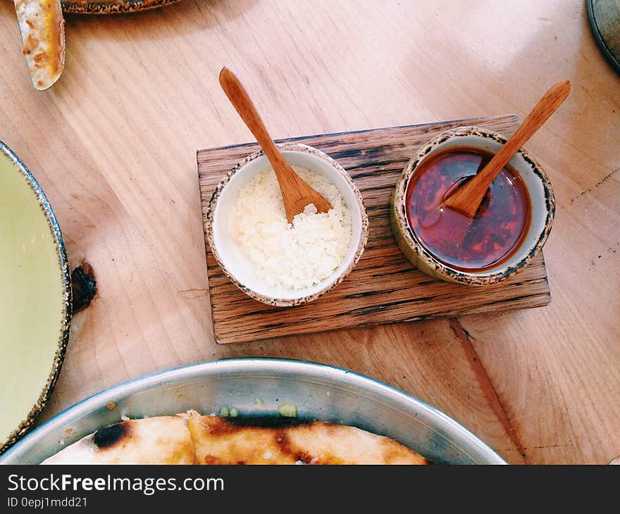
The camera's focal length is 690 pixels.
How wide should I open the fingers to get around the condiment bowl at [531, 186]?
Best guess: 3 inches.
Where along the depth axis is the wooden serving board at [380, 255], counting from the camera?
It's about 14 inches away.
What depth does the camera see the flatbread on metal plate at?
13 inches from the camera.
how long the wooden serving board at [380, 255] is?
It comes to about 7 inches.
